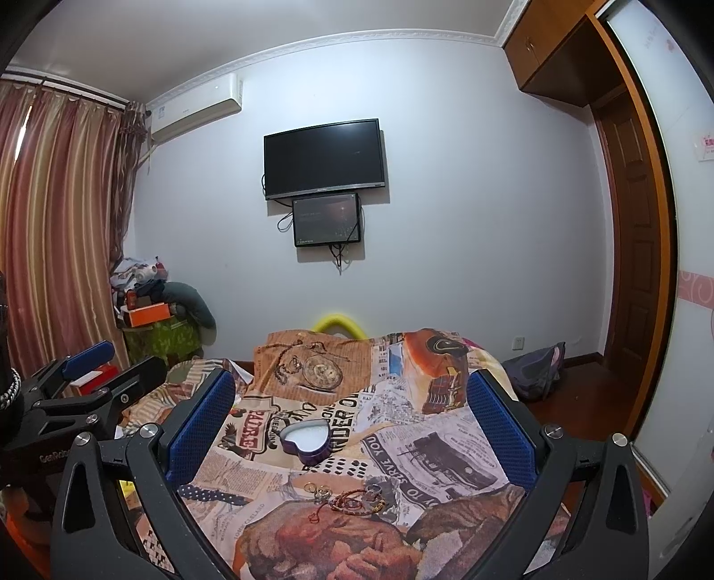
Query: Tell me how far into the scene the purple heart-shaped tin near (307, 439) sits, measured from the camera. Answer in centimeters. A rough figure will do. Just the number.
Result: 46
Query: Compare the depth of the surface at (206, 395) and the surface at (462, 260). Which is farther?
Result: surface at (462, 260)
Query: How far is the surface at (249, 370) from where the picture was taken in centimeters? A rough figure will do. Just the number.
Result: 116
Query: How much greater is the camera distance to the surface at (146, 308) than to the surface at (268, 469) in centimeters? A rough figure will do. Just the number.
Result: 95
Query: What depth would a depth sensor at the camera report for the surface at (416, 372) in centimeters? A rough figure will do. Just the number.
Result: 83
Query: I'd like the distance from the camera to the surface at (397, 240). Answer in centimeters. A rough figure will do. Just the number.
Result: 158
